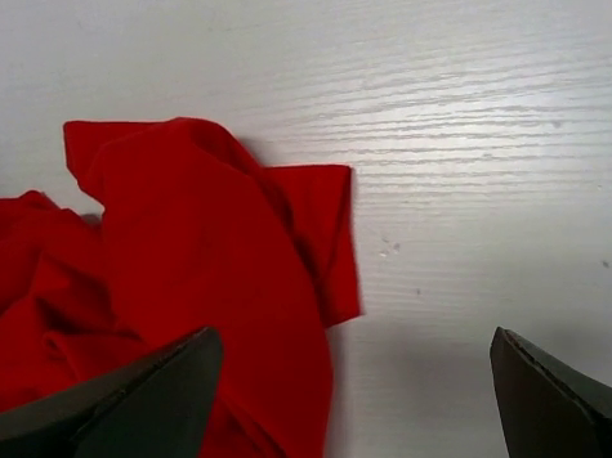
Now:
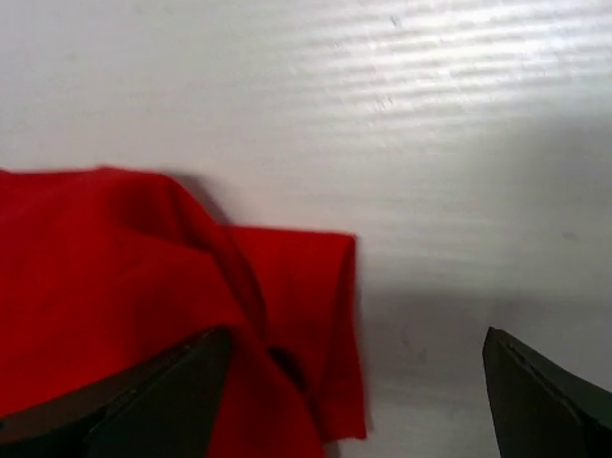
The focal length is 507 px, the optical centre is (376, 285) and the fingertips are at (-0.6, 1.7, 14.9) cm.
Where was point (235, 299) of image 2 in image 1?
[271, 208]
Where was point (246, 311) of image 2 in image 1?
[279, 218]
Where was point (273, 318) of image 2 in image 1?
[297, 224]
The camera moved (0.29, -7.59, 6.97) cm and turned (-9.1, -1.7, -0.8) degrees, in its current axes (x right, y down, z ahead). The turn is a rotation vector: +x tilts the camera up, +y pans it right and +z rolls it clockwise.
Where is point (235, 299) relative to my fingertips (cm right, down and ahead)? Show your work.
Match in image 1: (271, 208)
Lens distortion: small
Without the rotation = (271, 208) rotated by (9.1, 1.7, 0.8) degrees = (285, 122)
Parallax in y = 122 - 299 = -177 px
Pixels from centre = 122 - 285 = -163 px
Depth = (focal length * move down - pixels from centre * move ahead) / parallax = (507 * (-7.59) - (-163) * 6.97) / (-177) = (-3848.13 - (-1136.11)) / (-177) = -2712.02 / (-177) = 15.3 cm
Right of the camera = (x - centre x) * depth / focal length = (235 - 376) * 15.3 / 507 = -4.3 cm
Down from the camera = (y - centre y) * depth / focal length = (299 - 285) * 15.3 / 507 = 0.4 cm
Offset = (right, down, depth) - fingertips = (-4.3, 0.4, 15.3) - (-0.6, 1.7, 14.9) = (-3.7, -1.3, 0.4) cm
Is that point where the fingertips would close? maybe
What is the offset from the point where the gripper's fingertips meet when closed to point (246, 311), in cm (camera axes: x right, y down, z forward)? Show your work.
Match in image 1: (279, 218)
Lens distortion: small
Without the rotation = (279, 218) rotated by (9.1, 1.7, 0.8) degrees = (293, 133)
Parallax in y = 133 - 311 = -178 px
Pixels from centre = 133 - 285 = -152 px
Depth = (focal length * move down - pixels from centre * move ahead) / parallax = (507 * (-7.59) - (-152) * 6.97) / (-178) = (-3848.13 - (-1059.44)) / (-178) = -2788.69 / (-178) = 15.7 cm
Right of the camera = (x - centre x) * depth / focal length = (246 - 376) * 15.7 / 507 = -4.0 cm
Down from the camera = (y - centre y) * depth / focal length = (311 - 285) * 15.7 / 507 = 0.8 cm
Offset = (right, down, depth) - fingertips = (-4.0, 0.8, 15.7) - (-0.6, 1.7, 14.9) = (-3.4, -0.9, 0.8) cm
Is that point where the fingertips would close? maybe
